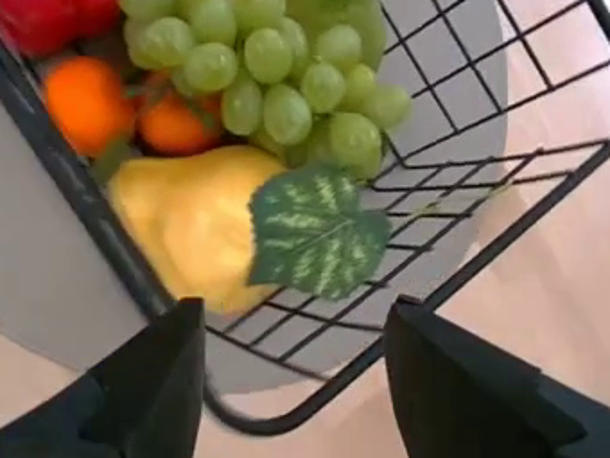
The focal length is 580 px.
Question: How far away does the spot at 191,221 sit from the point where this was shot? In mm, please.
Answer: About 219 millimetres.

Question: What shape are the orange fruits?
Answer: Round

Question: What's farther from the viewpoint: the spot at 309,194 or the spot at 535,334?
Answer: Looks like the spot at 535,334.

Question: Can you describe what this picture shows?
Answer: A black wire basket holds green grapes, two orange fruits, a yellow fruit or vegetable, something red and a patterned green leaf, with two dark gripper fingers at the bottom of the view.

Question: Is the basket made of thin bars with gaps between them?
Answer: Yes, it is.

